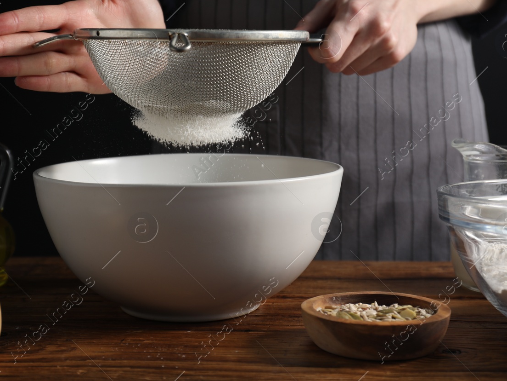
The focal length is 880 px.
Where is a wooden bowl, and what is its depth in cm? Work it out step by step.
Pixel: (374, 331)
Edge pixels: (304, 324), (445, 331)
Size in the image = √((445 − 304)² + (331 − 324)²) = 141 px
True size ≈ 9.9 cm
Depth = focal length × true size / size in the image = 880 × 9.9 / 141 = 61.8 cm
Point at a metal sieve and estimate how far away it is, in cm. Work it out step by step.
Pixel: (190, 66)
Edge pixels: (34, 46), (316, 44)
Size in the image = √((316 − 34)² + (46 − 44)²) = 282 px
True size ≈ 26.5 cm
Depth = focal length × true size / size in the image = 880 × 26.5 / 282 = 82.7 cm
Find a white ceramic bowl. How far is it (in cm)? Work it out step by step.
Pixel: (188, 228)
Edge pixels: (49, 228), (326, 224)
Size in the image = √((326 − 49)² + (228 − 224)²) = 277 px
True size ≈ 21.2 cm
Depth = focal length × true size / size in the image = 880 × 21.2 / 277 = 67.4 cm
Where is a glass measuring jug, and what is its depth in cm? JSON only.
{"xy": [498, 170], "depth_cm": 79.5}
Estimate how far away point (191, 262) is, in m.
0.66
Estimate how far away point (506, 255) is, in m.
0.64
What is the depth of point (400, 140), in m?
1.06
